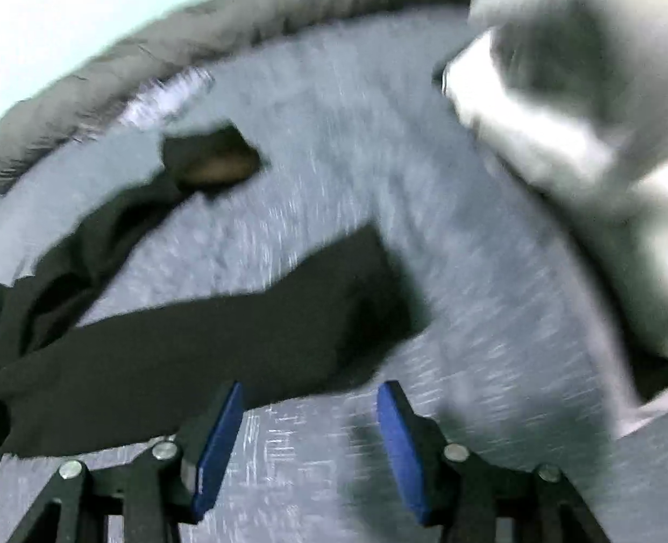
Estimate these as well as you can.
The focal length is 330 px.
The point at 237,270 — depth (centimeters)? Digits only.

27.7

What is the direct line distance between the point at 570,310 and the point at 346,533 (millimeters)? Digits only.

198

